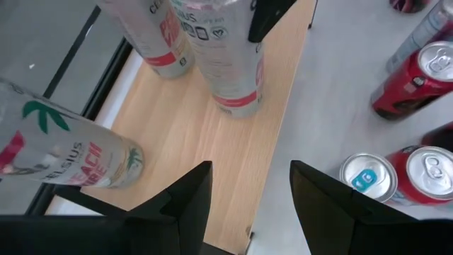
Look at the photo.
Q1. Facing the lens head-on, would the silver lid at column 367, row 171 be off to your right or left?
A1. Left

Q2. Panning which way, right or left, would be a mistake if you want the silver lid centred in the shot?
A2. Left

